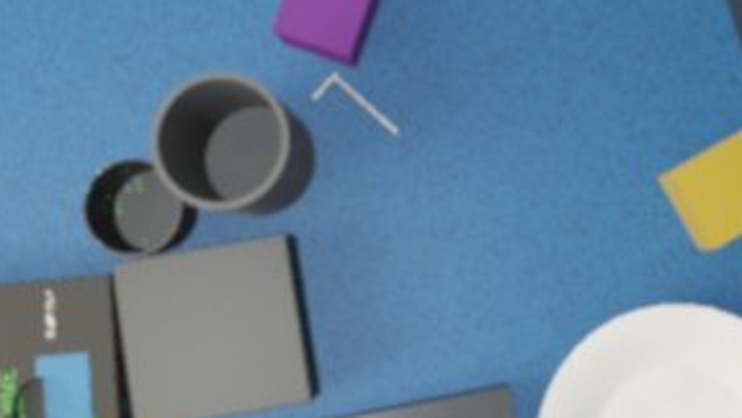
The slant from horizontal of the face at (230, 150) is 0°.
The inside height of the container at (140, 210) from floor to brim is 5.3 cm.
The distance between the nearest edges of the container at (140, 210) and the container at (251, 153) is 0.5 cm.
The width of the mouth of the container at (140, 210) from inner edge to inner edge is 5.2 cm.
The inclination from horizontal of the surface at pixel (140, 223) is 0°.
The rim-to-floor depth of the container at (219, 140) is 11.4 cm.
